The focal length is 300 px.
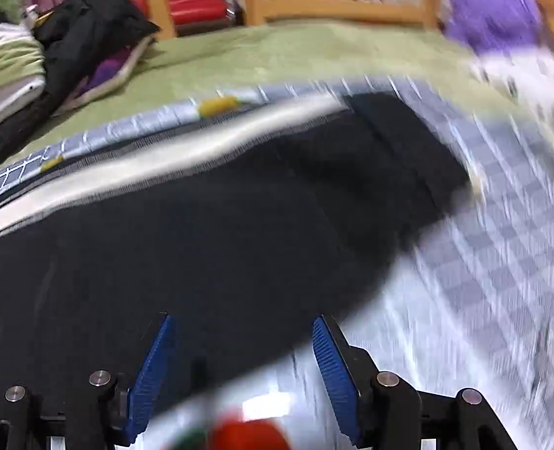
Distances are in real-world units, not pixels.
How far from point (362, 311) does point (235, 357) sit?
8.4cm

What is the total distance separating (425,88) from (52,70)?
68.4cm

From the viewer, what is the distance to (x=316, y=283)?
189 mm

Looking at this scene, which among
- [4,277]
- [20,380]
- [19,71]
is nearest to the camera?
[20,380]

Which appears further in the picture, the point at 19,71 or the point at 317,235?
the point at 19,71

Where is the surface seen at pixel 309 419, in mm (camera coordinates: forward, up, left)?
(139, -105, -20)

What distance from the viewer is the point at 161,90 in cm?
48.1

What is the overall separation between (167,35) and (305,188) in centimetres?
80.1

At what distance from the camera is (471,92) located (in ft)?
1.564

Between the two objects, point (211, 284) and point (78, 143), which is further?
point (78, 143)

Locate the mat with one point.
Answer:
(532,253)

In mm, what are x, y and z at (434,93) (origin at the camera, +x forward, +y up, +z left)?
(422, 220, -268)

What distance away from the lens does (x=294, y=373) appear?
6.13 inches

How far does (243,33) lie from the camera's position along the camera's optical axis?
0.702 meters

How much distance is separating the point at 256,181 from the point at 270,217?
0.043 metres

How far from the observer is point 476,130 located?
11.69 inches

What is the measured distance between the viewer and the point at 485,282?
0.189 m

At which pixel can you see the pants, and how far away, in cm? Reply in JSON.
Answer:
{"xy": [189, 243], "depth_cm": 20.3}

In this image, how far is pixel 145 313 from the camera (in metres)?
0.171
